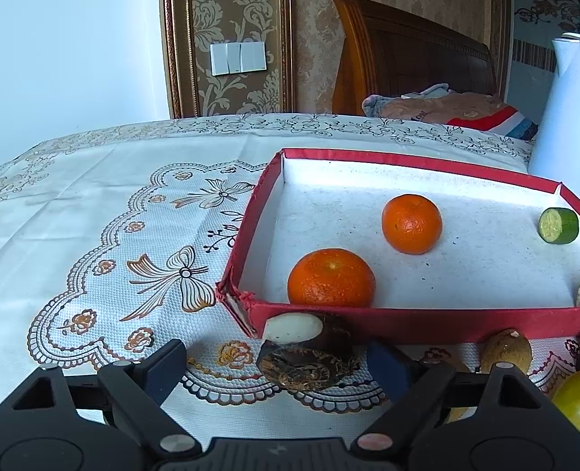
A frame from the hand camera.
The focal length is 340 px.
Comparing the spot at pixel <290, 124> with the spot at pixel <169, 248>, the object at greater depth is the spot at pixel <290, 124>.
The range from the camera to the spot at pixel <339, 209> is 275mm.
The image puts the spot at pixel <121, 194> at a depth of 308mm.
The spot at pixel <349, 383> lies at roughly 143mm from the camera.
The camera sees the spot at pixel <165, 94> at a depth of 752mm.
Going straight from the spot at pixel <339, 209> to the spot at pixel <290, 124> covers 288mm.
Measured from the camera, the spot at pixel <287, 168> is 305mm away.
